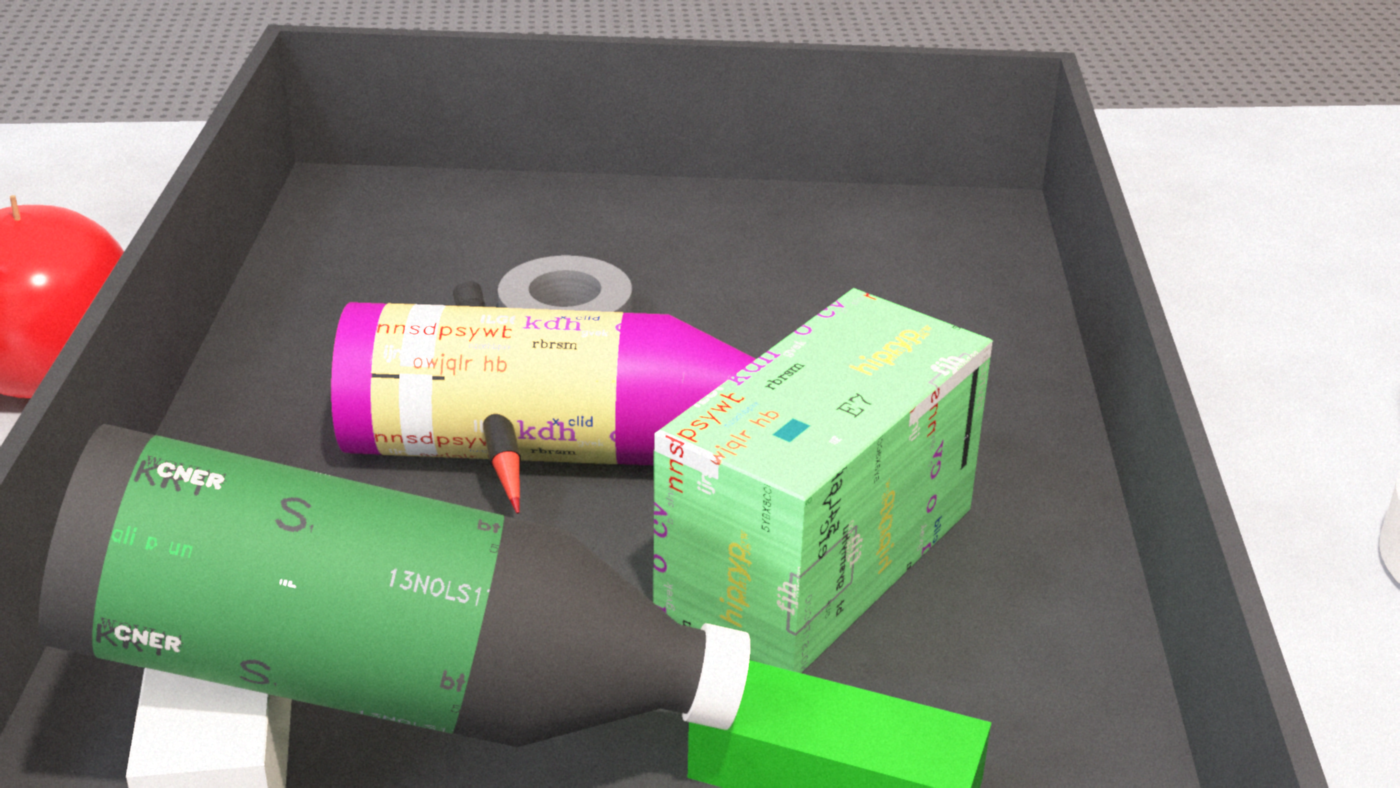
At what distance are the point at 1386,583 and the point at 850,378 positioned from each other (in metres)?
0.219

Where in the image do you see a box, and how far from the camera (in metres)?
[817, 476], 0.570 metres

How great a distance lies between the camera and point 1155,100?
273.0 centimetres

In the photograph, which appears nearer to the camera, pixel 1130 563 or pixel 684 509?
pixel 684 509

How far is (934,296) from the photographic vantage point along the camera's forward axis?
2.691 ft

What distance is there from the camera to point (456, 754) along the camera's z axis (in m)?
0.571

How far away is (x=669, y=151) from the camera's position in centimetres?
90.9

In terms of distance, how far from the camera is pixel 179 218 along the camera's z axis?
0.736 m

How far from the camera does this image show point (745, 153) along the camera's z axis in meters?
0.908

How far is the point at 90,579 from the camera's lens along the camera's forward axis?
490 millimetres

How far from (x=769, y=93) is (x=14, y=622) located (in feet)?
1.509

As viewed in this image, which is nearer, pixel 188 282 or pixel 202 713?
pixel 202 713

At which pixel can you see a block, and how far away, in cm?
[835, 739], 54.6 cm

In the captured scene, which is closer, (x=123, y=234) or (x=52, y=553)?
(x=52, y=553)

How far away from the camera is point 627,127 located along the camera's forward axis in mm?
903

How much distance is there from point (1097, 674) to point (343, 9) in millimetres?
2577

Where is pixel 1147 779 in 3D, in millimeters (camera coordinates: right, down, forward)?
(143, 123, 569)

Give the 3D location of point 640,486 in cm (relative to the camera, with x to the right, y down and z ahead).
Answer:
(-2.3, 3.6, 69.4)

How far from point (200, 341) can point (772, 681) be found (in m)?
0.334
